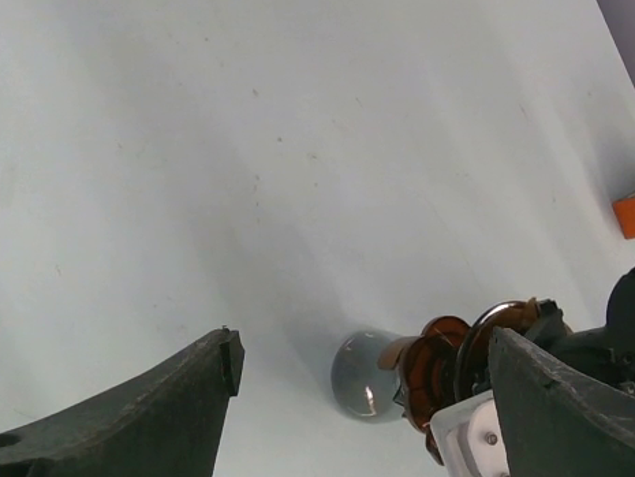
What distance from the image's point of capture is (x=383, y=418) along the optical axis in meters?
0.51

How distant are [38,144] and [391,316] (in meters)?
0.34

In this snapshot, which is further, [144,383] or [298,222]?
[298,222]

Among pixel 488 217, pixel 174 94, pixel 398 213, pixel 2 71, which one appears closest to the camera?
pixel 2 71

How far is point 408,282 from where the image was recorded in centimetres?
55.6

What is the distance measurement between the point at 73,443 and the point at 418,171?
54.5cm

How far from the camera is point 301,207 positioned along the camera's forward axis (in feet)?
1.73

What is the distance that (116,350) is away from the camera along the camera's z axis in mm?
436

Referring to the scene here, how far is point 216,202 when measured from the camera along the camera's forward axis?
494mm

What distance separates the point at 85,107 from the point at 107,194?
0.08 m

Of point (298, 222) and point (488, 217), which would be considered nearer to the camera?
point (298, 222)

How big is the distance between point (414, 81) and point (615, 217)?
34.8cm

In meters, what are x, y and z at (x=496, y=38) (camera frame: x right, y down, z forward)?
(0.230, -0.256, 0.683)

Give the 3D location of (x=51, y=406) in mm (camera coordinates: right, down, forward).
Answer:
(-200, 127, 411)

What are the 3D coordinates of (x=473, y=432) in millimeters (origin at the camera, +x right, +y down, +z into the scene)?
(68, 85, 223)

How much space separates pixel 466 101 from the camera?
0.64m

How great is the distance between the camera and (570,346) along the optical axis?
278mm

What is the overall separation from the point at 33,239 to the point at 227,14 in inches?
10.86

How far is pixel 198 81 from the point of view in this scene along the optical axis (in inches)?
20.18

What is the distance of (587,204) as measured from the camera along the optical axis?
0.69 metres

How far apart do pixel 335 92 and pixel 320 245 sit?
16.6cm

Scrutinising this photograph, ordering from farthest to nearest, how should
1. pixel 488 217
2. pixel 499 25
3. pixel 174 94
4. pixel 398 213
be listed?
pixel 499 25 > pixel 488 217 > pixel 398 213 > pixel 174 94

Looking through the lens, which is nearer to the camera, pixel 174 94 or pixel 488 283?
pixel 174 94
